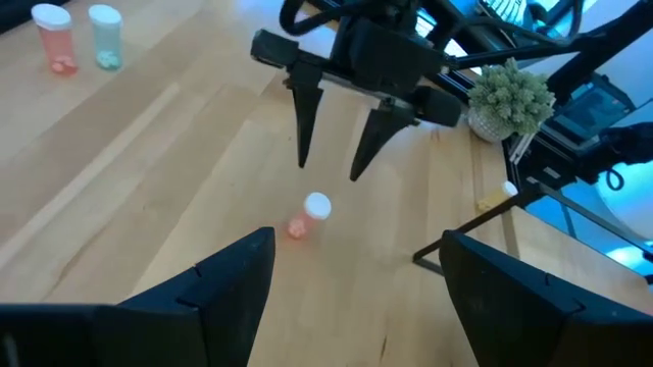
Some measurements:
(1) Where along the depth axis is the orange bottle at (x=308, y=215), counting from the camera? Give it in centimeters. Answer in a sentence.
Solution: The orange bottle at (x=308, y=215) is at a depth of 35.9 centimetres.
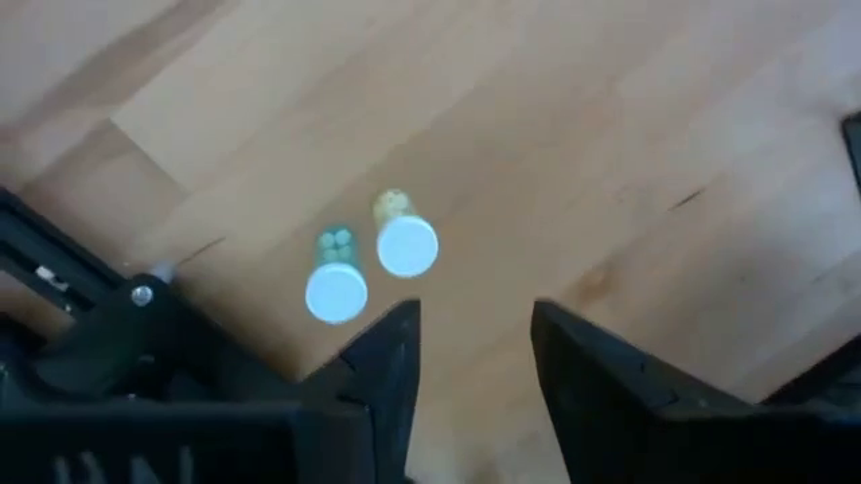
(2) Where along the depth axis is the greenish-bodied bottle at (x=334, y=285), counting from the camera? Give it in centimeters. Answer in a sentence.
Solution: The greenish-bodied bottle at (x=334, y=285) is at a depth of 19.1 centimetres.
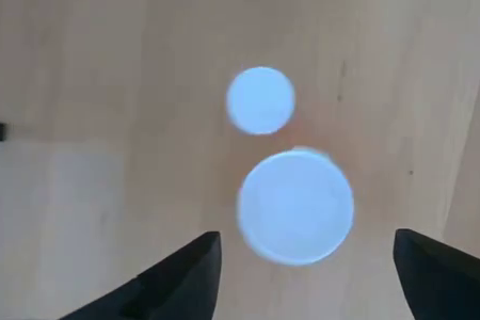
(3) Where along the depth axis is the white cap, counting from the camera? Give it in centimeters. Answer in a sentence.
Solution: The white cap is at a depth of 13.7 centimetres.
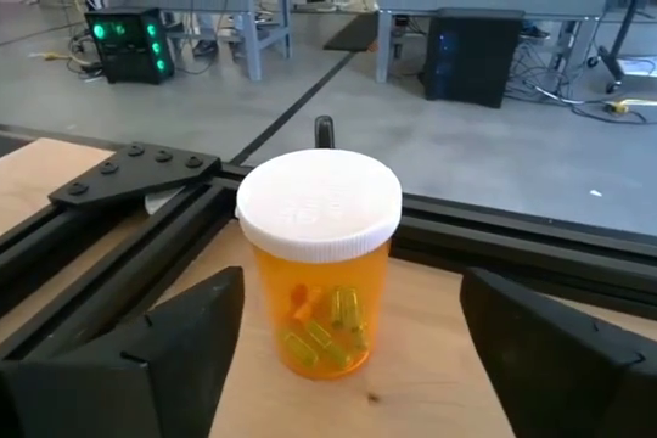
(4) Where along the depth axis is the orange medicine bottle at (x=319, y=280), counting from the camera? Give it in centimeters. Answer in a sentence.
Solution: The orange medicine bottle at (x=319, y=280) is at a depth of 10.1 centimetres.
